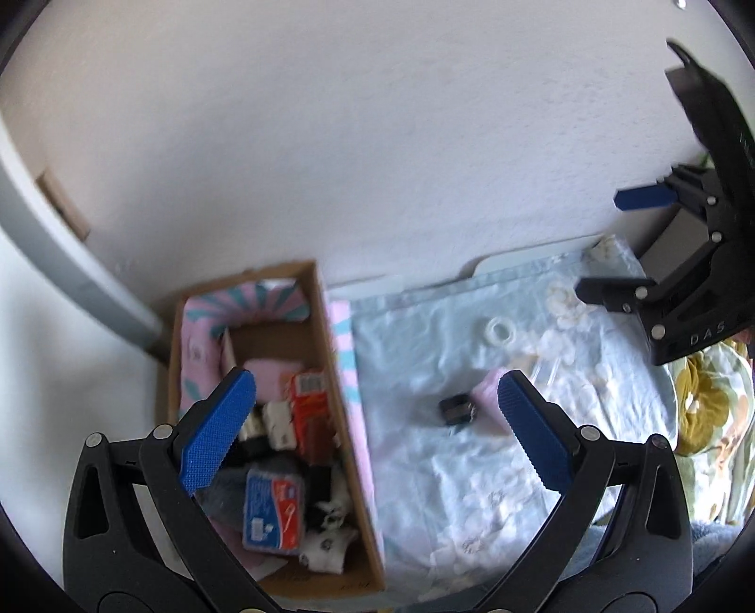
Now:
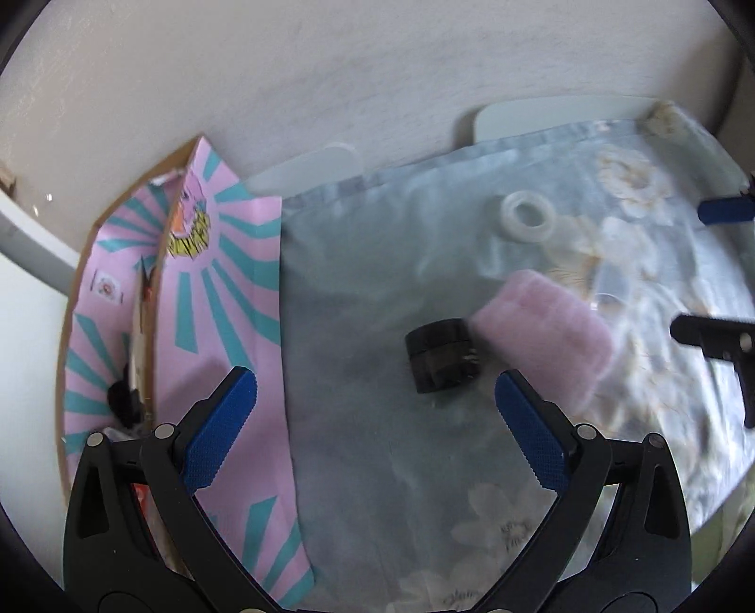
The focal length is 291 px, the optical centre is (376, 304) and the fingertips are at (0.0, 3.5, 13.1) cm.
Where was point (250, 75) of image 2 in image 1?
[361, 230]
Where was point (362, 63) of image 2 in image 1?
[429, 234]
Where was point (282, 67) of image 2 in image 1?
[382, 230]
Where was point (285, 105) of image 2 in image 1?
[374, 251]
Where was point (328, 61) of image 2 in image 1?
[411, 231]
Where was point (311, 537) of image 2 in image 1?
[383, 517]
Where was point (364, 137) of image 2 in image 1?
[411, 271]
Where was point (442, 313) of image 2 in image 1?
[455, 390]
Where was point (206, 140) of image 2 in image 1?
[317, 264]
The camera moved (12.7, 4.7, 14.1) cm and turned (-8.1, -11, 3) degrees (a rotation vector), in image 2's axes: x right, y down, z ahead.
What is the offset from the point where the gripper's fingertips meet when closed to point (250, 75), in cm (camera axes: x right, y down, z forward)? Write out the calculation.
Same point in image 1: (361, 230)
Lens distortion: too large to triangulate
Depth by eye ≈ 14.1 cm
Right of the camera ≈ -8.8 cm
Down from the camera ≈ -16.0 cm
From the fingertips = (right, down, depth) − fingertips = (-8.8, -16.0, 14.1) − (0.0, 3.5, 13.1) = (-8.8, -19.5, 1.0) cm
Would closing now pinch that exact spot? no
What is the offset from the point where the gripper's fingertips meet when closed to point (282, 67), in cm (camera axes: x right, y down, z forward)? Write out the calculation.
Same point in image 1: (382, 230)
Lens distortion: too large to triangulate
Depth by eye ≈ 14.0 cm
Right of the camera ≈ -6.3 cm
Down from the camera ≈ -16.0 cm
From the fingertips = (right, down, depth) − fingertips = (-6.3, -16.0, 14.0) − (0.0, 3.5, 13.1) = (-6.3, -19.5, 0.9) cm
Would closing now pinch that exact spot? no
